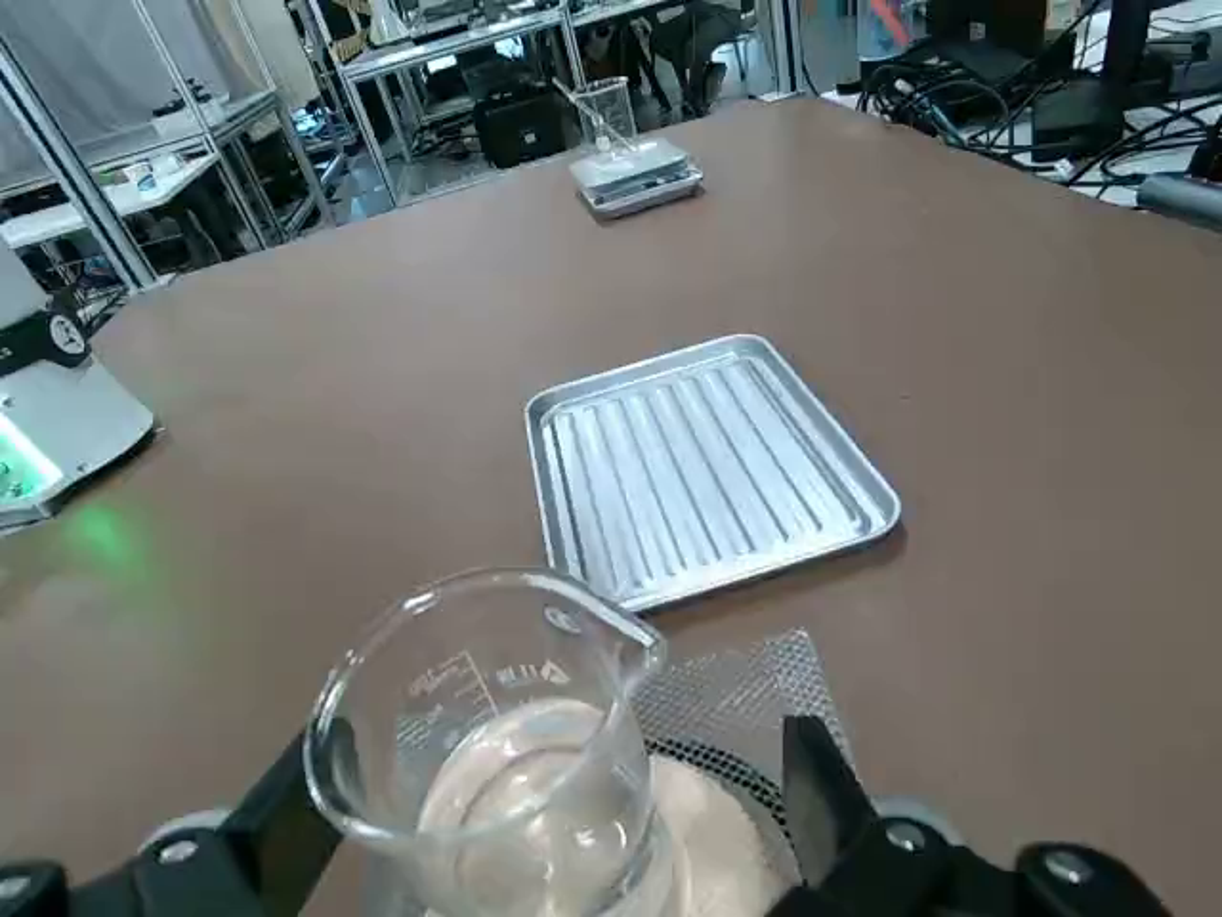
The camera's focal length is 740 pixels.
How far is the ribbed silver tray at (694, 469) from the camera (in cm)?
46.9
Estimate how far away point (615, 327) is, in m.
0.69
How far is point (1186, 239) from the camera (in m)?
0.58
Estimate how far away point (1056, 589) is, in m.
0.35
